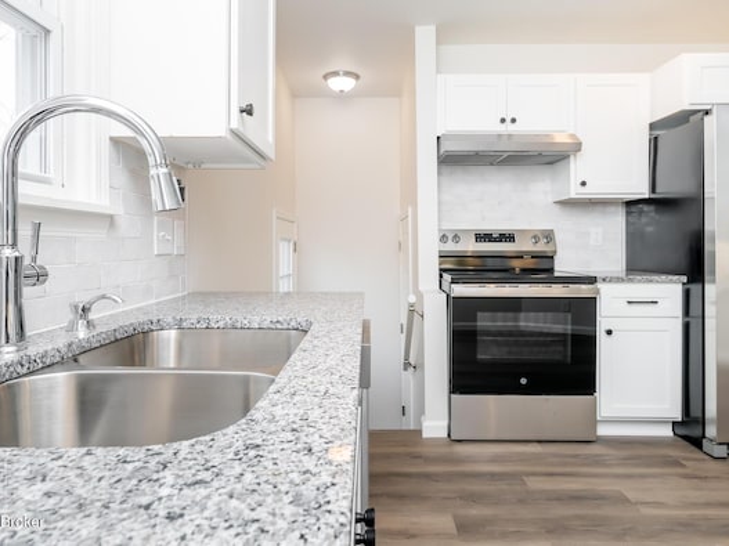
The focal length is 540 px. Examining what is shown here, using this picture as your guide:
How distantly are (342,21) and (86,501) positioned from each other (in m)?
3.27

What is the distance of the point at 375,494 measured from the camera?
229 cm

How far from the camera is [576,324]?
2941 mm

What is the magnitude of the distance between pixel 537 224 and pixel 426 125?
102 cm

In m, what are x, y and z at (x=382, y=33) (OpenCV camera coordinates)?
(0.11, -1.49, 3.36)

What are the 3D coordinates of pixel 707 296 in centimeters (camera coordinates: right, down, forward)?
(174, 12, 281)

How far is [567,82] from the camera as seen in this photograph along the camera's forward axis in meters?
3.24

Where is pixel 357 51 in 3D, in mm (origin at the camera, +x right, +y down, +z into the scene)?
(-49, -1506, 3661)

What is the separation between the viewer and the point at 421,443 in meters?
2.99

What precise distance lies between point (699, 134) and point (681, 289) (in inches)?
32.0

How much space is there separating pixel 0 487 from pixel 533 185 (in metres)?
3.59

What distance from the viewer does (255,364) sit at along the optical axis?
139 cm

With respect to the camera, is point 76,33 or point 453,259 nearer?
point 76,33

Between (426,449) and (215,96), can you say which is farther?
(426,449)

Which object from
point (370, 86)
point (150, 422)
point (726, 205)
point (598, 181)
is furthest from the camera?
point (370, 86)

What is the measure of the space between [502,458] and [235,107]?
2.15 meters

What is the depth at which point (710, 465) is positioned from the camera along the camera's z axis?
2.66 metres

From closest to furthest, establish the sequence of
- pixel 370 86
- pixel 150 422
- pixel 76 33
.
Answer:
1. pixel 150 422
2. pixel 76 33
3. pixel 370 86

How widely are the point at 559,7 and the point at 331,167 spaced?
2.29 m

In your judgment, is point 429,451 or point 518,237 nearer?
point 429,451

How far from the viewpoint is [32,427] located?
2.78 ft

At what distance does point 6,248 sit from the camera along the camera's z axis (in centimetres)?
90

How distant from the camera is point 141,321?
1.34 metres
